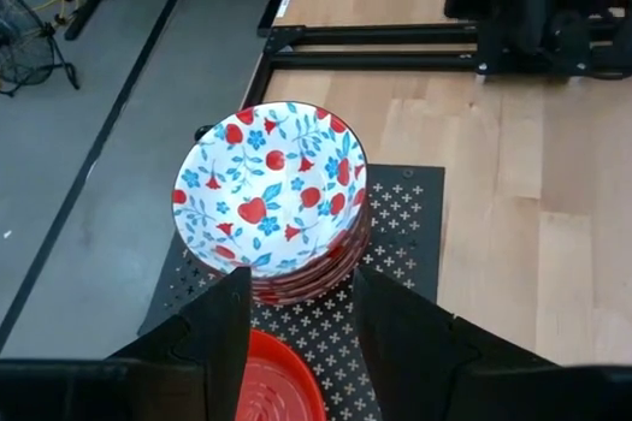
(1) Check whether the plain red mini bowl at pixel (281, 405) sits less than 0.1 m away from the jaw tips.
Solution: No.
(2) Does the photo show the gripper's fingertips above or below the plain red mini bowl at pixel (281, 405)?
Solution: Above.
